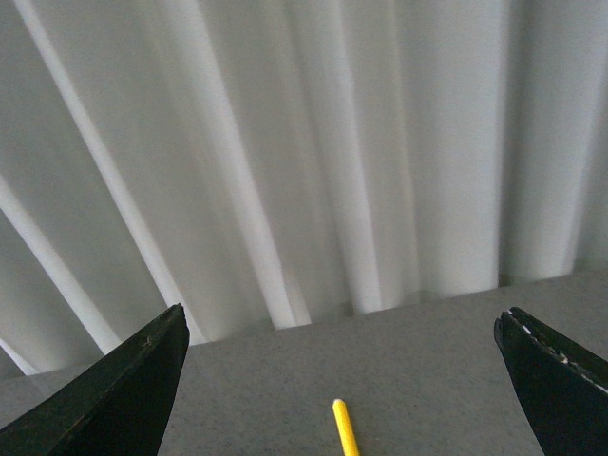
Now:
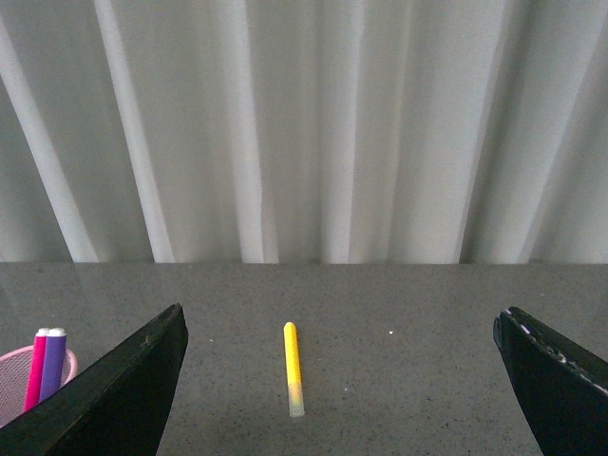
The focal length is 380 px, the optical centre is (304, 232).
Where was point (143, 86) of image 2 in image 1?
[139, 187]
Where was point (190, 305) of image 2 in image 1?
[231, 393]
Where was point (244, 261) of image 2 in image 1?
[276, 328]
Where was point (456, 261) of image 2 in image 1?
[495, 285]
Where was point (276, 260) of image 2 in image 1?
[309, 320]
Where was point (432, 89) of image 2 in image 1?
[436, 123]
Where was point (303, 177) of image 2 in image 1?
[318, 234]
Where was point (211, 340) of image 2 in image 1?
[261, 434]
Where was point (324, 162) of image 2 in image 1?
[337, 217]
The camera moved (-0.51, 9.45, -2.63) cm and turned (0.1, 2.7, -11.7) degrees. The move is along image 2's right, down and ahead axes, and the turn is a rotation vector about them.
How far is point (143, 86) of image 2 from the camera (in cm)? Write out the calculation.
In image 1: (139, 187)
Lens distortion: small
With the camera's turn undone = (139, 187) rotated by (-0.1, -2.7, 11.7) degrees = (130, 152)
Parallax in y = 152 − 86 = 66 px
Pixels from centre = 152 − 232 = -80 px
Depth = (focal length × move down − pixels from centre × move ahead) ÷ parallax = (380 × 9.45 − (-80) × (-2.63)) ÷ 66 = (3591 − 210.4) ÷ 66 = 3380.6 ÷ 66 = 51.2 cm
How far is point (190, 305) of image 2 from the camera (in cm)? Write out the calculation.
In image 1: (231, 393)
Lens distortion: small
With the camera's turn undone = (231, 393) rotated by (-0.1, -2.7, 11.7) degrees = (181, 376)
Parallax in y = 376 − 305 = 71 px
Pixels from centre = 376 − 232 = 144 px
Depth = (focal length × move down − pixels from centre × move ahead) ÷ parallax = (380 × 9.45 − 144 × (-2.63)) ÷ 71 = (3591 − (-378.72)) ÷ 71 = 3969.72 ÷ 71 = 55.9 cm
